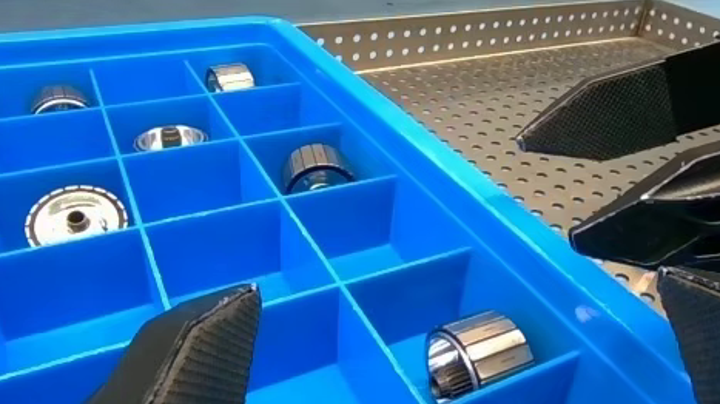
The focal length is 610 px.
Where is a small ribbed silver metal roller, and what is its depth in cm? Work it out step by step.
Location: (316, 164)
Opposite edges: (282, 173), (343, 160)
Size in the image = sqrt((343 - 282)^2 + (173 - 160)^2) = 62 px
Physical size ≈ 2.9 cm
Depth = focal length * physical size / size in the image = 610 * 2.9 / 62 = 28.5 cm
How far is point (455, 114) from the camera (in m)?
0.439
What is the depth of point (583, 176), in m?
0.372
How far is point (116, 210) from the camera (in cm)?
23.9
